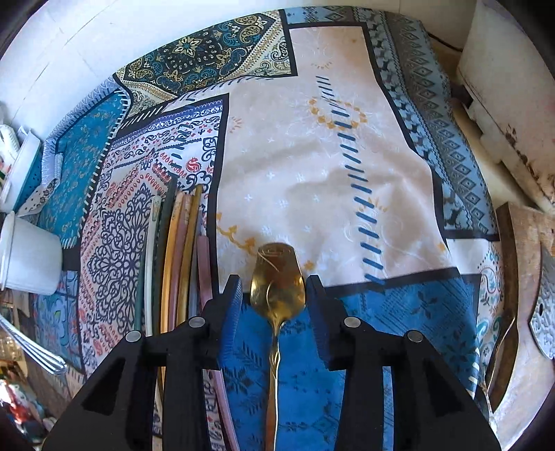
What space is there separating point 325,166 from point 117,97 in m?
0.332

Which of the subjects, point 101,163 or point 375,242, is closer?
point 375,242

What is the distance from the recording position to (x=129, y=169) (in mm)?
184

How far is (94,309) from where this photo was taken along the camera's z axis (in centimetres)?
14.1

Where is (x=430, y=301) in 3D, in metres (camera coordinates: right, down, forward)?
(0.102, 0.046, 0.103)

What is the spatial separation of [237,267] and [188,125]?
0.151m

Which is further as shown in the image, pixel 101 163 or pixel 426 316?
pixel 101 163

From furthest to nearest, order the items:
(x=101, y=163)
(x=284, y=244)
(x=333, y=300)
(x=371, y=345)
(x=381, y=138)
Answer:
(x=101, y=163)
(x=381, y=138)
(x=284, y=244)
(x=333, y=300)
(x=371, y=345)

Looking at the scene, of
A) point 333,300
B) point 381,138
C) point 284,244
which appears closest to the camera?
point 333,300

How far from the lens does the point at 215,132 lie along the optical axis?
174 mm

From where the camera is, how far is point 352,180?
0.139 metres

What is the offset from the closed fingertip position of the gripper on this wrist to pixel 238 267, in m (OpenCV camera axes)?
(-0.022, -0.012, 0.004)

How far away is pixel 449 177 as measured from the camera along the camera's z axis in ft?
0.428

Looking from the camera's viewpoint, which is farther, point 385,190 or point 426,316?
point 385,190

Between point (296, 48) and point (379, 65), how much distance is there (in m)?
0.098

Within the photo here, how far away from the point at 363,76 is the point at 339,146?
0.118 meters

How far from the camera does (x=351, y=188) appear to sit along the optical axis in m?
0.137

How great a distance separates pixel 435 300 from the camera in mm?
101

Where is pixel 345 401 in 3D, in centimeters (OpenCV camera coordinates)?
(2.0, 4.6, 4.1)

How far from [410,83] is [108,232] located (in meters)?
0.348

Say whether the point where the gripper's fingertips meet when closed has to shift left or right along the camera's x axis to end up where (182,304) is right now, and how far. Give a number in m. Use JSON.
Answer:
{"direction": "left", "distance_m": 0.059}

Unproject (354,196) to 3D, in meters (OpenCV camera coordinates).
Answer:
(0.056, -0.022, 0.135)

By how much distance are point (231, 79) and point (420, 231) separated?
0.765ft

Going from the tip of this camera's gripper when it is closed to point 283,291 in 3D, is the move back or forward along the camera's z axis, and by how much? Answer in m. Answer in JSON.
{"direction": "back", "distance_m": 0.024}

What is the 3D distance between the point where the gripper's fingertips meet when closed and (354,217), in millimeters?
69

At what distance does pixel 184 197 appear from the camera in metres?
0.149

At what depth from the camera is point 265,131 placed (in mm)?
165
